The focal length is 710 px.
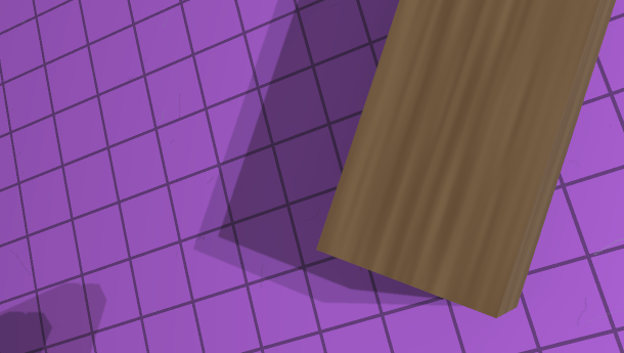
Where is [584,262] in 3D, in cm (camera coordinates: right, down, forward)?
(7.9, 2.5, 20.2)

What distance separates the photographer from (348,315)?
227 millimetres

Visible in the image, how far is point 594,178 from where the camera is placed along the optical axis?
204 millimetres

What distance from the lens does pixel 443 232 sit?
172 mm

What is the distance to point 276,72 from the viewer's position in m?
0.247

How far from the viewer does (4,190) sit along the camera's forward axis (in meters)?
0.285

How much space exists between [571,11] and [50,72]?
0.203m

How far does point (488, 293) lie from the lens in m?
0.167

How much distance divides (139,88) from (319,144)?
0.252 feet

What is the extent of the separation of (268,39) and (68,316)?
126 millimetres

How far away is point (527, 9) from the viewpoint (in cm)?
17.1

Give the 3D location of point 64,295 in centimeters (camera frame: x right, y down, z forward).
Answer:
(-9.2, 4.4, 26.9)

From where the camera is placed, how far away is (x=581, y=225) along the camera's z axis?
0.204 metres
